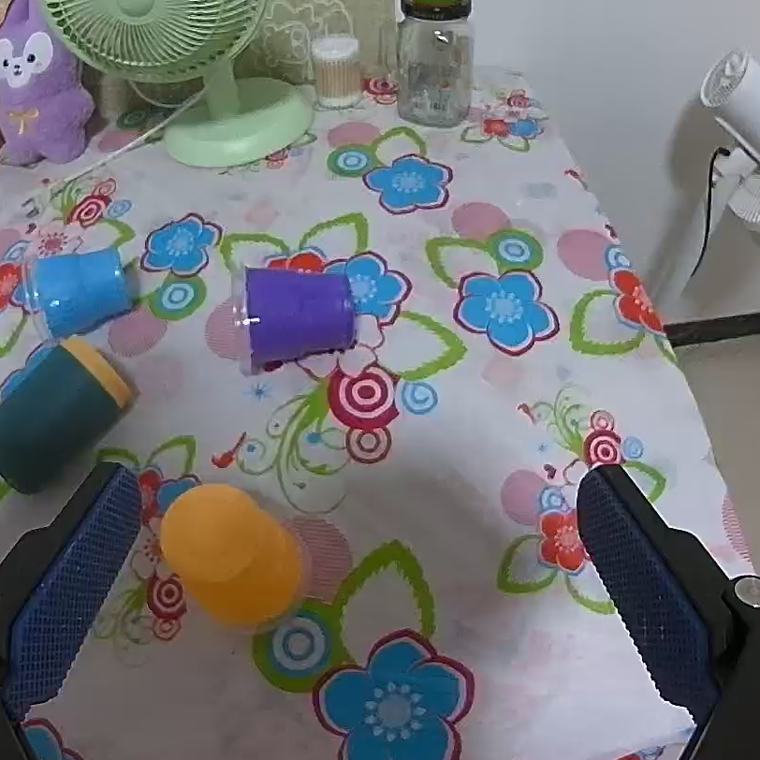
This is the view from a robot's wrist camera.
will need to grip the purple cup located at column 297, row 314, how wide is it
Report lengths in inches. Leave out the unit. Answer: 3.0
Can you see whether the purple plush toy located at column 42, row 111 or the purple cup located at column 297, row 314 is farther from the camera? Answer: purple plush toy
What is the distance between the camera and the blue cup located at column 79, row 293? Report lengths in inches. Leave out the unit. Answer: 16.7
